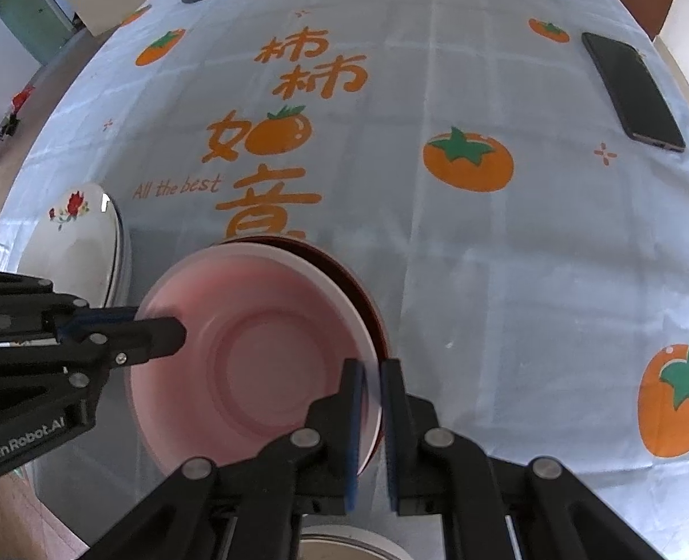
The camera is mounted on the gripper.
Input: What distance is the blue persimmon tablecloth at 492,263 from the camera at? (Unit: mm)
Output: About 198 mm
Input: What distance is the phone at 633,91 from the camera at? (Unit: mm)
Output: About 212 mm
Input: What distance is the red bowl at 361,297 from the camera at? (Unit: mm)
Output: About 142 mm
